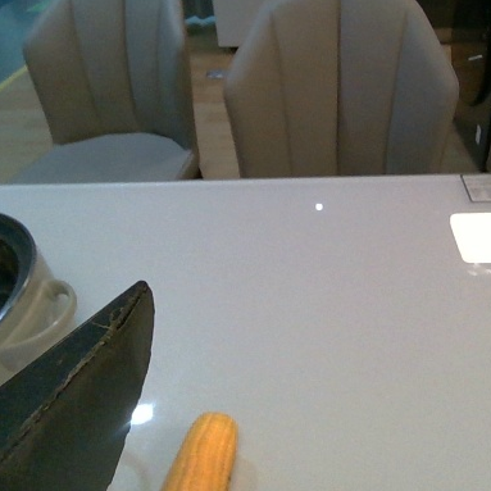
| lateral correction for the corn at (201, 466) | left |
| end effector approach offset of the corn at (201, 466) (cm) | 14.4 |
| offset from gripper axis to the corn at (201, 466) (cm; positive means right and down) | -9.6, 29.2 |
